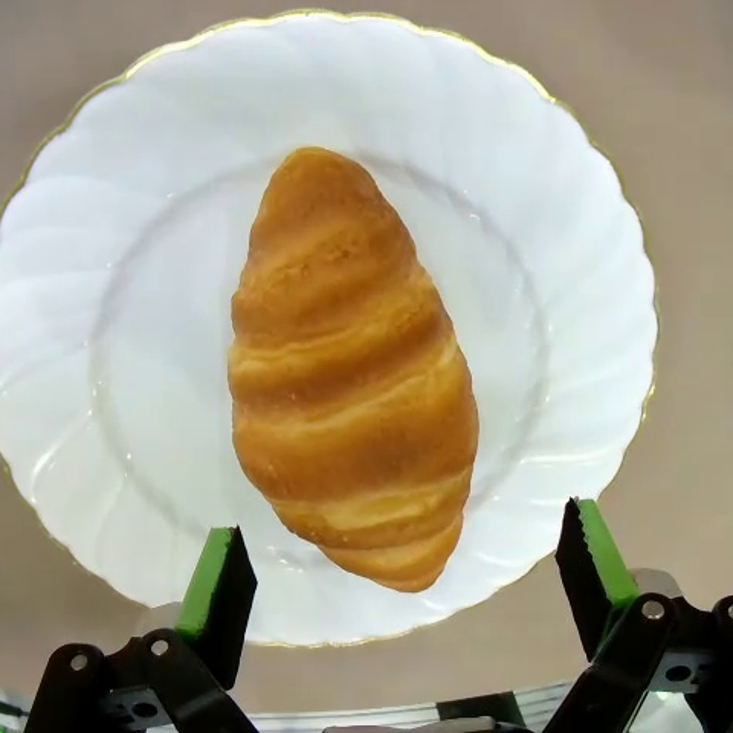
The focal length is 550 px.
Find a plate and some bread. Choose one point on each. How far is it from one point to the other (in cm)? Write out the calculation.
Plate: at (67, 304), depth ≈ 14.6 cm
Bread: at (348, 368), depth ≈ 13.3 cm
Gap in the image plane ≈ 8.5 cm
Depth gap = 14.6 - 13.3 = 1.3 cm
Distance = √(gap in the image plane² + depth gap²) = √(8.5² + 1.3²) = 8.6 cm
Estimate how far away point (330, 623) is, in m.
0.214
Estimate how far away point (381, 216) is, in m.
0.133
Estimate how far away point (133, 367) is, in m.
0.160
